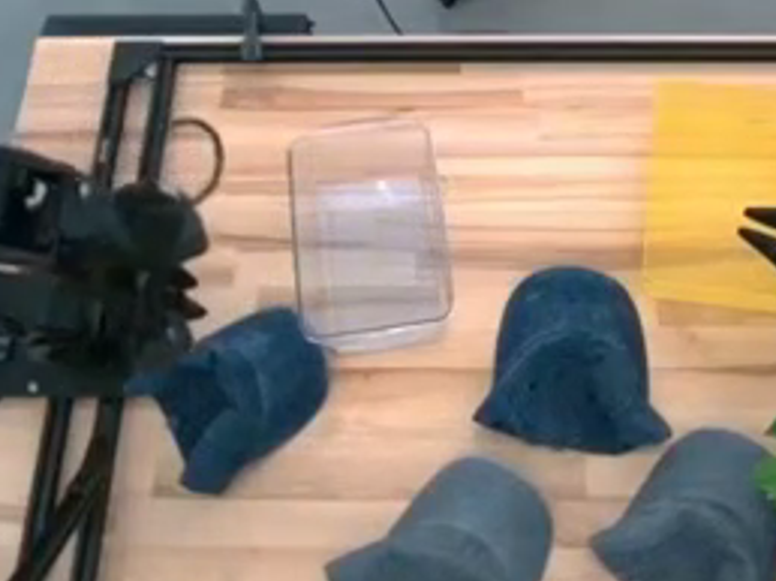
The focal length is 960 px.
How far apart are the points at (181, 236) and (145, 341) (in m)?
0.093
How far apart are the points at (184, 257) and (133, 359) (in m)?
0.094
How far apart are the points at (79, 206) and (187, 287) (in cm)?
22.4
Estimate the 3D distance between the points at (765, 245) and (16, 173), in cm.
64.0
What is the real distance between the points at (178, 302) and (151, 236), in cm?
13.4
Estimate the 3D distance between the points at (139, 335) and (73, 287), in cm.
6.7
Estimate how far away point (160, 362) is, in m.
0.805
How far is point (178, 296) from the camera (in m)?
0.851
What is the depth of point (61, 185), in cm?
73.7
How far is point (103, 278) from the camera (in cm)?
79.2
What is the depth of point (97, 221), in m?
0.709
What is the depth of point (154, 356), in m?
0.799
